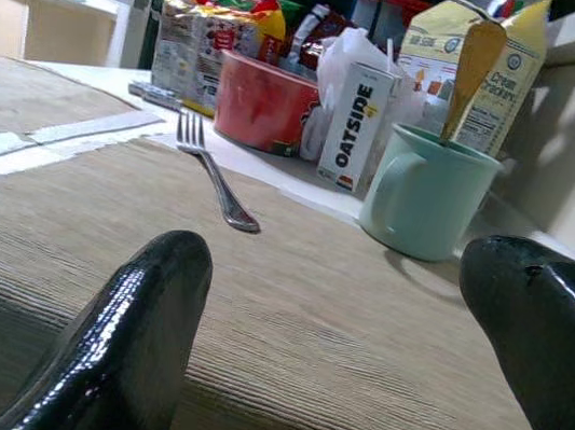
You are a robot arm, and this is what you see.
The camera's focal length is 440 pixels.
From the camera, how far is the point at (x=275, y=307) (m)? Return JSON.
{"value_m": 0.187}
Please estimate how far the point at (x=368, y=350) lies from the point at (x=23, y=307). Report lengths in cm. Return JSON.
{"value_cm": 12.7}
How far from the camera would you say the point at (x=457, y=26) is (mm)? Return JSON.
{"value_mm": 471}
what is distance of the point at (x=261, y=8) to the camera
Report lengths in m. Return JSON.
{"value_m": 0.554}
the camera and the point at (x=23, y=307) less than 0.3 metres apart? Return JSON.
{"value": true}
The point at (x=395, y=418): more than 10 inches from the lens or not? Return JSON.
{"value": false}
